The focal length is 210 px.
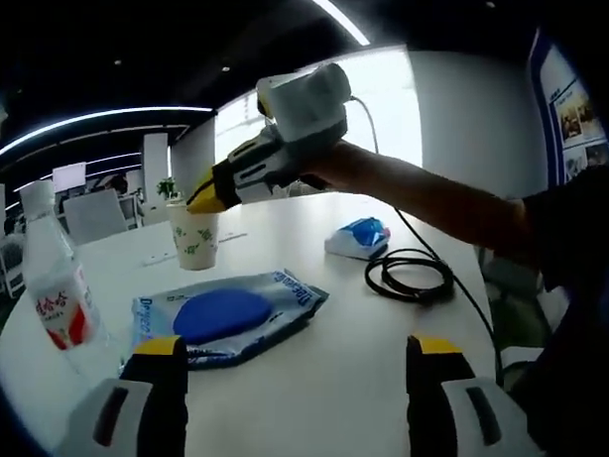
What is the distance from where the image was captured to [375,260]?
0.34 meters

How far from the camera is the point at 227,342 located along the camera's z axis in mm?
169

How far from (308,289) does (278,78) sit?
0.707 feet

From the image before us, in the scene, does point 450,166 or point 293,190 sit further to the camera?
point 293,190

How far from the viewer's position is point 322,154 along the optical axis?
192mm

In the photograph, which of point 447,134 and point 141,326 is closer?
point 141,326

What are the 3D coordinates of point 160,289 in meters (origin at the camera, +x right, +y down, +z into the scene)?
(-0.227, 0.093, 0.263)

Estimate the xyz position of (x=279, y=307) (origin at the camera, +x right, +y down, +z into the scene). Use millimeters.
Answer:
(-27, 86, 216)

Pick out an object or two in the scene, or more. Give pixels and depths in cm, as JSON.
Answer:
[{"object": "cup", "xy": [194, 237], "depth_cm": 22.3}, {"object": "desk", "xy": [315, 387], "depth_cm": 12.7}, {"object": "wipes pack", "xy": [226, 314], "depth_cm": 19.6}]

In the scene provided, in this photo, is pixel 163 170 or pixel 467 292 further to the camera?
pixel 163 170

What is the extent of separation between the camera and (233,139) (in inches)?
155.22

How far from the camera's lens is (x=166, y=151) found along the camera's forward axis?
181.35 inches

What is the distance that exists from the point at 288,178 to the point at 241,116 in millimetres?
4325

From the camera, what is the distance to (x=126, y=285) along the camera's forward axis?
264 millimetres

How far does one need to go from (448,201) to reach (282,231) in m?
0.45

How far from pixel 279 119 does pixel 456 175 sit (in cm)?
221.6

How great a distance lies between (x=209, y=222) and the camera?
9.05 inches

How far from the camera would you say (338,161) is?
0.20 m
